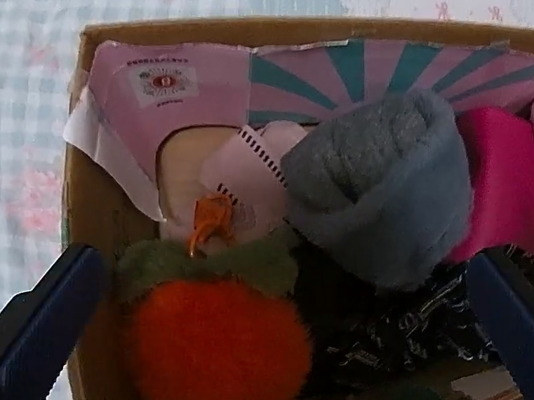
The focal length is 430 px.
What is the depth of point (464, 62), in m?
0.188
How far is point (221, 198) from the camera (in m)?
0.221
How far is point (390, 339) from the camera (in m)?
0.188
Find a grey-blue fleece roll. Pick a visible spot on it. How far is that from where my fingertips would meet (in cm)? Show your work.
Where the fingertips would meet: pixel (284, 248), depth: about 13.1 cm
Grey-blue fleece roll: pixel (378, 182), depth: about 18.4 cm
Ahead = object depth - fingertip depth = 18.4 - 13.1 = 5.3 cm
Right of the fingertips: about 4.1 cm
Down from the fingertips: about -1.5 cm
Distance = sqrt(ahead^2 + right^2 + down^2) = sqrt(5.3^2 + 4.1^2 + (-1.5)^2) = 6.9 cm
